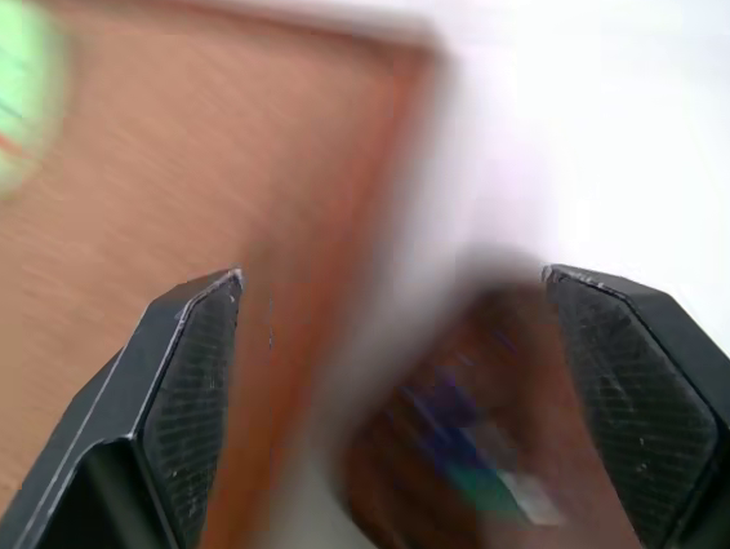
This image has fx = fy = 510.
(1) What is the distance between the camera and pixel (586, 350)?
Options: 91 mm | 59 mm | 142 mm | 220 mm
Solution: 91 mm
(2) I'd like the distance from the camera to pixel (205, 505).
Options: 75 mm | 40 mm
Solution: 75 mm
(3) Pick the farther one: pixel (397, 257) or pixel (601, 344).
Options: pixel (397, 257) | pixel (601, 344)
Solution: pixel (397, 257)
(4) What's the camera depth reading for pixel (116, 401)?
Options: 251 mm | 124 mm | 30 mm | 61 mm
Solution: 61 mm
(5) How far would I have to move to get from pixel (205, 505) to pixel (463, 212) in a straight line?
Options: 267 mm | 124 mm
Solution: 124 mm
(6) Which is closer to where the photo was taken from, pixel (463, 212) or pixel (185, 301)?
Options: pixel (463, 212) | pixel (185, 301)
Solution: pixel (185, 301)
